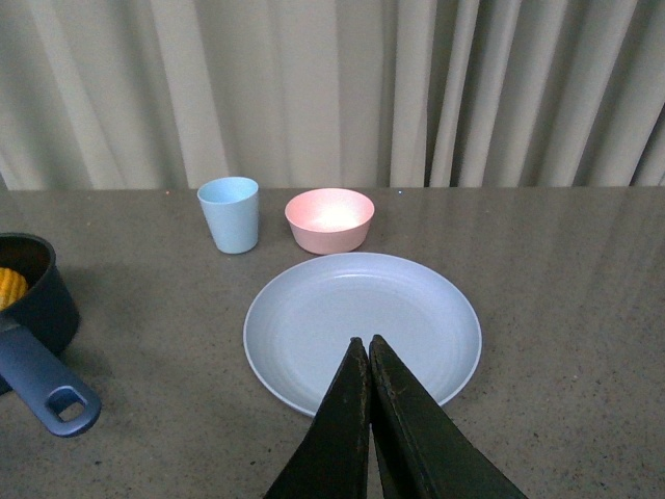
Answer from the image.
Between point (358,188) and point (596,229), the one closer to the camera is point (596,229).
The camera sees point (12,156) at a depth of 70.1 cm.
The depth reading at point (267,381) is 34.8 cm.
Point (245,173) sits 73.4 cm from the camera.
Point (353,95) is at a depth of 62.9 cm.
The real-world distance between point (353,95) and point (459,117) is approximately 17.6 cm.
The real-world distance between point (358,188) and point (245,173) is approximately 20.3 cm.
